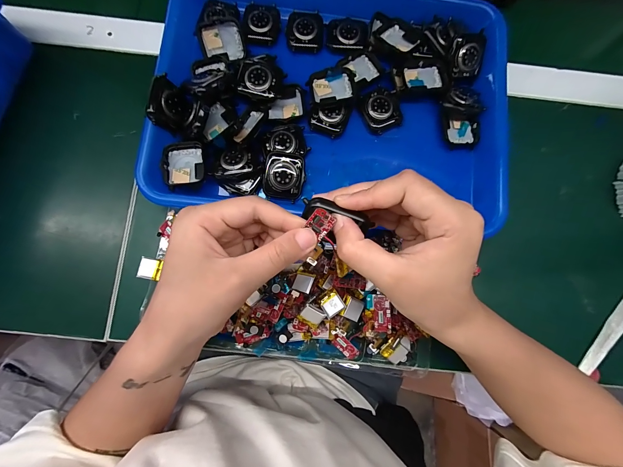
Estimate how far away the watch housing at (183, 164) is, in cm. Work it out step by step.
Edges: (183, 142), (183, 185)
Actual span ≈ 3.8 cm
Span in pixels = 185 − 142 = 43 px
Focal length ≈ 280 px
Distance from the camera = focal length × actual span ÷ span in pixels = 280 × 3.8 ÷ 43 = 24.7 cm
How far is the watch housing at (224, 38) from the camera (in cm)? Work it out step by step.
Edges: (200, 39), (242, 40)
Actual span ≈ 4.2 cm
Span in pixels = √((242 − 200)² + (40 − 39)²) = 42 px
Distance from the camera = focal length × actual span ÷ span in pixels = 280 × 4.2 ÷ 42 = 28.0 cm
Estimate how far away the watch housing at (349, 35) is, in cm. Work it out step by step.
Edges: (326, 34), (368, 34)
Actual span ≈ 4.3 cm
Span in pixels = 368 − 326 = 42 px
Distance from the camera = focal length × actual span ÷ span in pixels = 280 × 4.3 ÷ 42 = 28.7 cm
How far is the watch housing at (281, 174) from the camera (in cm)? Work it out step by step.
Edges: (283, 153), (283, 199)
Actual span ≈ 4.3 cm
Span in pixels = 199 − 153 = 46 px
Distance from the camera = focal length × actual span ÷ span in pixels = 280 × 4.3 ÷ 46 = 26.2 cm
